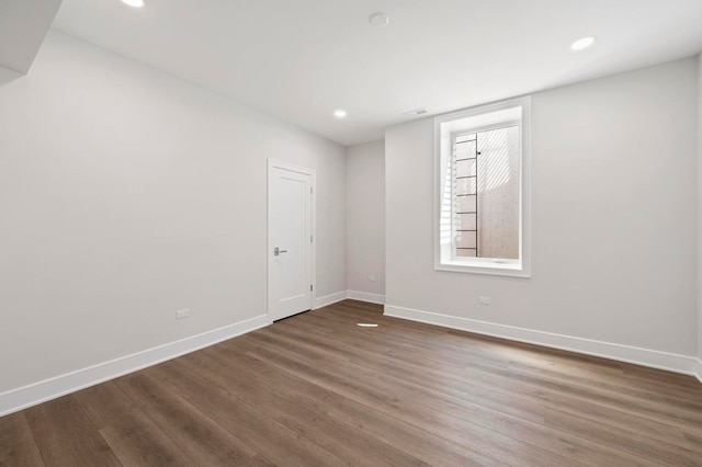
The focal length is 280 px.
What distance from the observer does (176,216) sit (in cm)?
297

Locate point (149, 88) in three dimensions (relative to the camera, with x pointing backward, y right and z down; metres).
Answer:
(-2.79, -2.01, -1.45)

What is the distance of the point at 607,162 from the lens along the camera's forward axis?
288 centimetres

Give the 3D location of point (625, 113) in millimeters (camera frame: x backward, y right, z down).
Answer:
(-2805, 2759, -1206)

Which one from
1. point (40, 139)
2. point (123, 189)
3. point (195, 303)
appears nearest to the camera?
point (40, 139)

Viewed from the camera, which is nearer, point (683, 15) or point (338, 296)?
point (683, 15)

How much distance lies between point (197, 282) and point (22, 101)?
202cm

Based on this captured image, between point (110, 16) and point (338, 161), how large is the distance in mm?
3547

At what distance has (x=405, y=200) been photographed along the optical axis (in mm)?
4254

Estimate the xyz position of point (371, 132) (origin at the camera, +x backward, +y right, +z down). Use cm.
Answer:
(-465, 34, -169)

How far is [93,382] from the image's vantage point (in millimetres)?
2404

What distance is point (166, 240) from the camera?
289cm

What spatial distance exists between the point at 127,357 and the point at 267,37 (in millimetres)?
3136

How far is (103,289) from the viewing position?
8.17 feet

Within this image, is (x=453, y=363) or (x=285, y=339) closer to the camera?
(x=453, y=363)

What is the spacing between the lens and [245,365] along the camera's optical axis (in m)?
2.75

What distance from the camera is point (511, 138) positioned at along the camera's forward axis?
3.78 m

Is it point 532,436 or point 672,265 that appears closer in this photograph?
point 532,436

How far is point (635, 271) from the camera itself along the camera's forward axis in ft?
9.09

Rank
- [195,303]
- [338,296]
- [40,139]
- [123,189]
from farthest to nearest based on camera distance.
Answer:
[338,296] > [195,303] > [123,189] > [40,139]

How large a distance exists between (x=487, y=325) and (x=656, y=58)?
3.14 meters

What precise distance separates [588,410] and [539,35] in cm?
293

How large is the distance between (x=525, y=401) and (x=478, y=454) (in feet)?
2.54
